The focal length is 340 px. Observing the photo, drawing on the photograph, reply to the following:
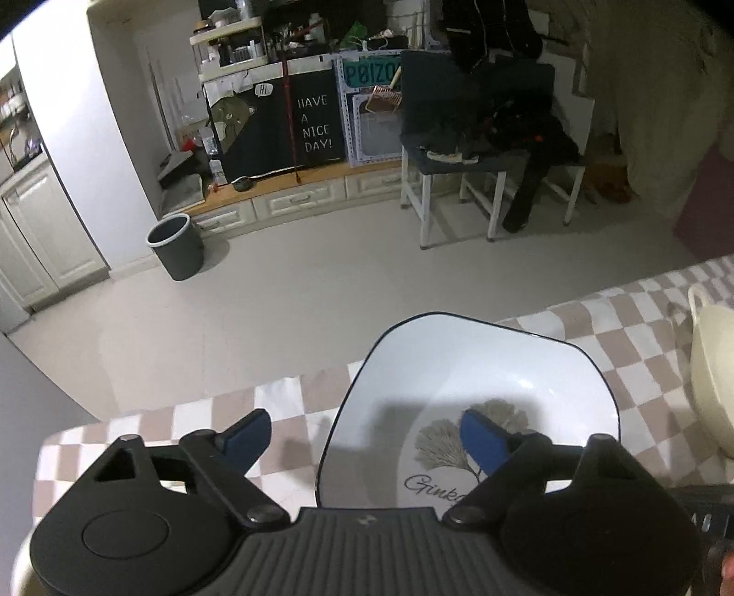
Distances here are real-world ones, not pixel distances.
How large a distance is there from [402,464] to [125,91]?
1906 millimetres

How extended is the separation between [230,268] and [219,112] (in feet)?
2.59

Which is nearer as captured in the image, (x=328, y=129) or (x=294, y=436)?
(x=294, y=436)

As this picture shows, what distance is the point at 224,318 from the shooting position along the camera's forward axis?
1.39m

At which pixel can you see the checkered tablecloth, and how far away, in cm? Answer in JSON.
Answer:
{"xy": [620, 330], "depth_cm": 27.6}

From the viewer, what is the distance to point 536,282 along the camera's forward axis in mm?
1395

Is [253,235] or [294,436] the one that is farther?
[253,235]

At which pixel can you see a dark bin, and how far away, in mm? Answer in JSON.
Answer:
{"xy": [177, 245], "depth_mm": 1413}

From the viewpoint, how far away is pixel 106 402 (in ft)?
3.80

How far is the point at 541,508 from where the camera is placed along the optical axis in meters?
0.06

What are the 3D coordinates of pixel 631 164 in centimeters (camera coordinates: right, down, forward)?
(206.0, -131.8, 180.7)

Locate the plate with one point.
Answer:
[468, 404]

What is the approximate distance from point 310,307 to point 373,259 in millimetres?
381

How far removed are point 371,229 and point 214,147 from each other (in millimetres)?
945

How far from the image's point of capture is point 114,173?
119.6cm

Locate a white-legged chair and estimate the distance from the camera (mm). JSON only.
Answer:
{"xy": [486, 151], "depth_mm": 1245}

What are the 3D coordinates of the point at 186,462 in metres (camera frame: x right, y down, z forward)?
(-0.049, 0.035, 0.080)

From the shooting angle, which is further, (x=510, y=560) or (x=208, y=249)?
(x=208, y=249)

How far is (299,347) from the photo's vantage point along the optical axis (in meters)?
1.28

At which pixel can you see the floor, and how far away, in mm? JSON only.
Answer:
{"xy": [298, 284], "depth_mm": 1477}

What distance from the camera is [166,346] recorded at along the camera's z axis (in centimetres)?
132.3

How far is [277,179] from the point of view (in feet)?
5.21
